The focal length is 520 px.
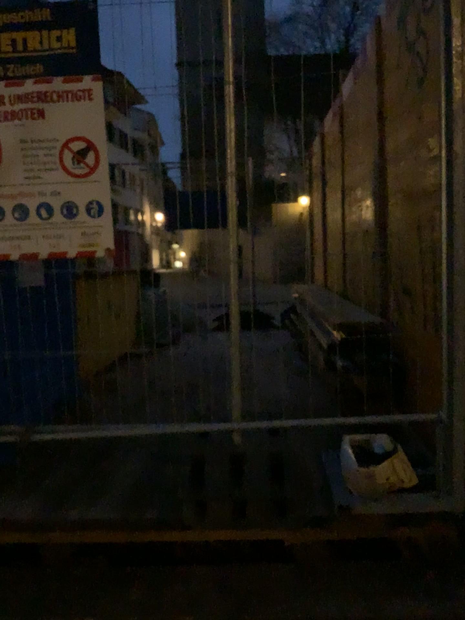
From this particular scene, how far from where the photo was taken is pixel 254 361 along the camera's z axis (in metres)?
4.16

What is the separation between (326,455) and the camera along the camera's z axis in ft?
7.02

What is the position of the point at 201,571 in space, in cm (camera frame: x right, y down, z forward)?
(-11, 99, 192)

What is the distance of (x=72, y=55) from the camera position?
5.80ft

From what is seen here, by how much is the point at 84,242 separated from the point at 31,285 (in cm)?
46

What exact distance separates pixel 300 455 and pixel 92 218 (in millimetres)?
1352

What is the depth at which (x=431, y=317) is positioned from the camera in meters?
1.77

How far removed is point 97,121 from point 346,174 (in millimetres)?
2740

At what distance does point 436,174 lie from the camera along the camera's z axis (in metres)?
1.93

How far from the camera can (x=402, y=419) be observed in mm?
1827

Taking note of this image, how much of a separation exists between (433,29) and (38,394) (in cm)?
219

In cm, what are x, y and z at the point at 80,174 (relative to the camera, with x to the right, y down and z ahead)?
(-53, -45, 181)

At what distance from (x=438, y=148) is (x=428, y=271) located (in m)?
0.46

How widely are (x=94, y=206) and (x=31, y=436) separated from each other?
2.82ft

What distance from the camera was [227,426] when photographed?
190 centimetres

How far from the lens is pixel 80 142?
1.80 metres

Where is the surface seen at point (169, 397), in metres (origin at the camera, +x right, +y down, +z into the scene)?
(-0.40, 0.61, 3.36)

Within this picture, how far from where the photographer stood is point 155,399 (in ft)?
11.0
